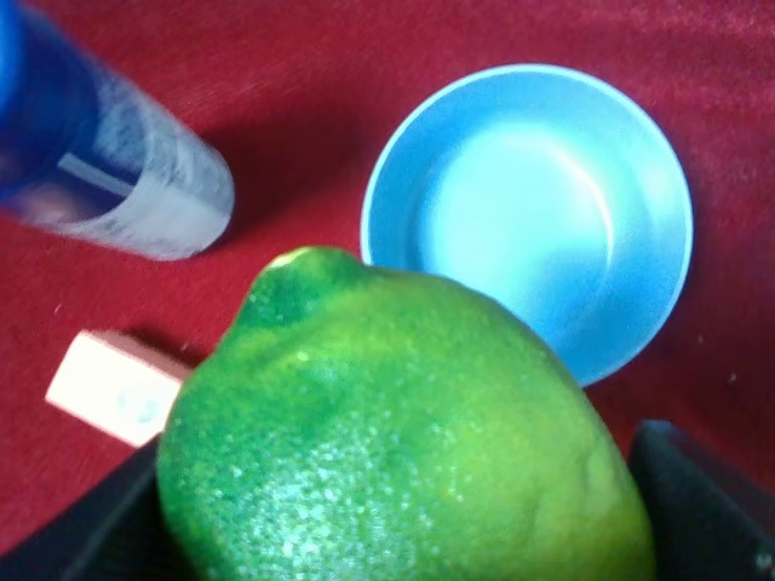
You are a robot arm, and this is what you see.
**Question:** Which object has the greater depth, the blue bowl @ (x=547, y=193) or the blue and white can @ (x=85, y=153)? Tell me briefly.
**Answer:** The blue bowl is more distant.

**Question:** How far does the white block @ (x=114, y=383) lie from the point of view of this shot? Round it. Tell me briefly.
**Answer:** Around 28 cm.

